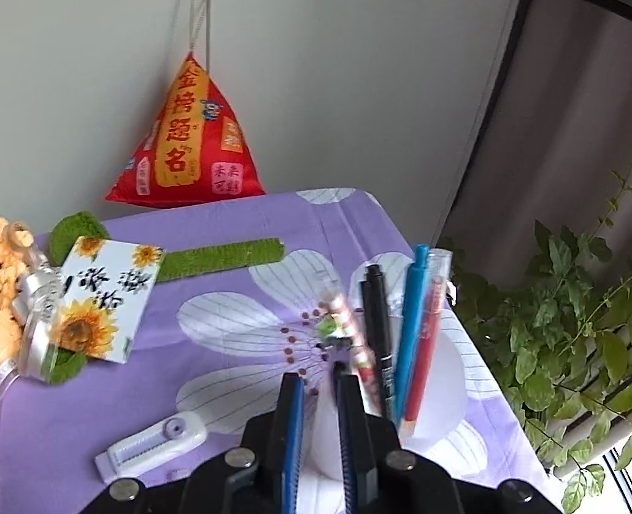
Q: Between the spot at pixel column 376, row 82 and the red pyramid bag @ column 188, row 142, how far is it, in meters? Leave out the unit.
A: 0.339
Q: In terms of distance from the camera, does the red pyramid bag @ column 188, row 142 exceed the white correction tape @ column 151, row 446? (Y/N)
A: Y
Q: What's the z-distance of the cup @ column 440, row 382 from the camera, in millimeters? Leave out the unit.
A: 179
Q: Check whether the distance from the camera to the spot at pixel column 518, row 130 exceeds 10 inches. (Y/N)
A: Y
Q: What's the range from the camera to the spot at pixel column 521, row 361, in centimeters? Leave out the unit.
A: 39.8
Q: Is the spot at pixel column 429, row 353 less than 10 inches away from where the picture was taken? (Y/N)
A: Y
